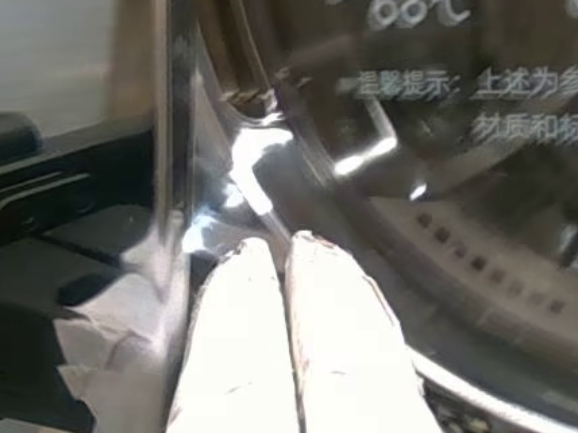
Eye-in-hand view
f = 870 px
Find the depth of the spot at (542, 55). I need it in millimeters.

Looks like 332 millimeters.

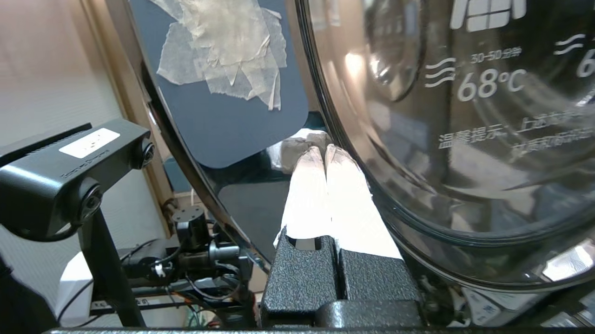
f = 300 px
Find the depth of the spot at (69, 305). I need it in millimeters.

Looks like 578 millimeters.

